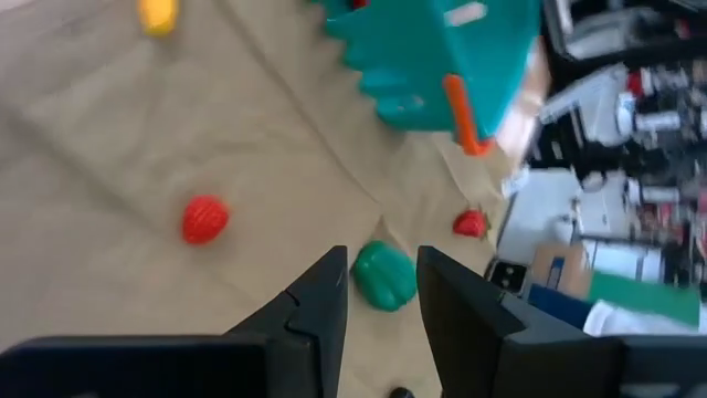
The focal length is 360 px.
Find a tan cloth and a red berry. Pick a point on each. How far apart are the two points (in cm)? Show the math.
Tan cloth: at (224, 112), depth ≈ 20.8 cm
Red berry: at (204, 221), depth ≈ 18.9 cm
Gap across the image ≈ 6.3 cm
Depth gap = 20.8 − 18.9 = 1.9 cm
Total distance = √(gap across the image² + depth gap²) = √(6.3² + 1.9²) = 6.6 cm
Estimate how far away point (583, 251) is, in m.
2.964
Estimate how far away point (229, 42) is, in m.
0.209
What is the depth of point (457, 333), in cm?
7.6
